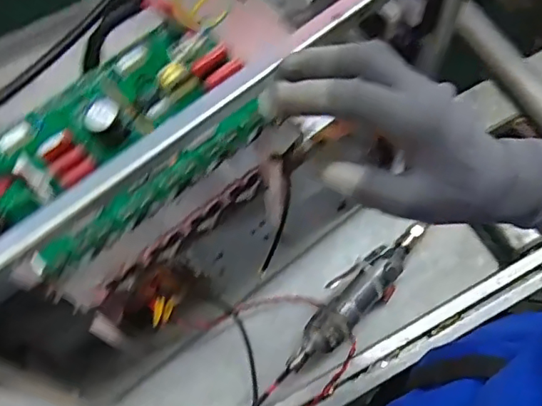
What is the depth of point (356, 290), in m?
0.587
